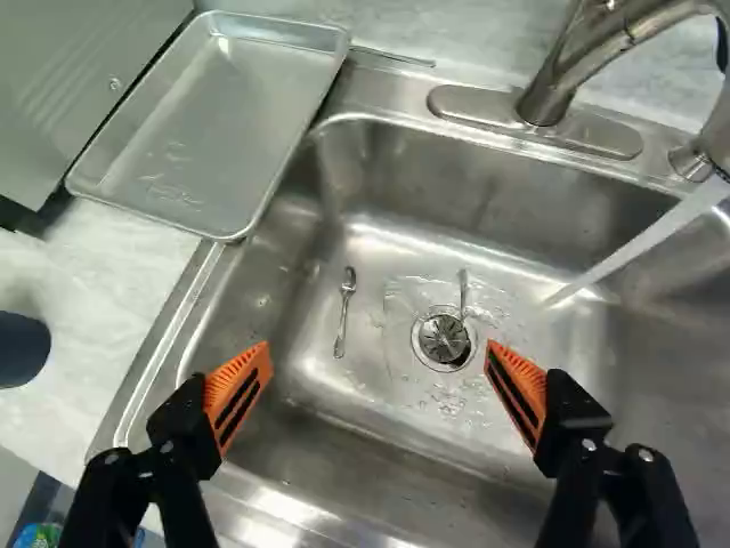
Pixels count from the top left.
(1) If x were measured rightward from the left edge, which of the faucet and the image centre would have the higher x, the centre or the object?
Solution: the object
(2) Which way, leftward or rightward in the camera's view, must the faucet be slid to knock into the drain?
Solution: leftward
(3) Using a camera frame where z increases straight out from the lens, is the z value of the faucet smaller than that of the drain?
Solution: yes
